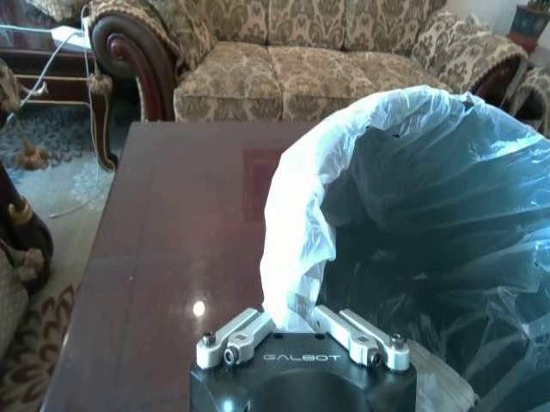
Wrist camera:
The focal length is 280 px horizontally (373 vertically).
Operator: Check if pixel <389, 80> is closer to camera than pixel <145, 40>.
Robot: no
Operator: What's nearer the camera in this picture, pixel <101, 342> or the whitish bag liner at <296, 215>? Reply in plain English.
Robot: The whitish bag liner at <296, 215>, by the look of it.
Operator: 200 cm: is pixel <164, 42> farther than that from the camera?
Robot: no
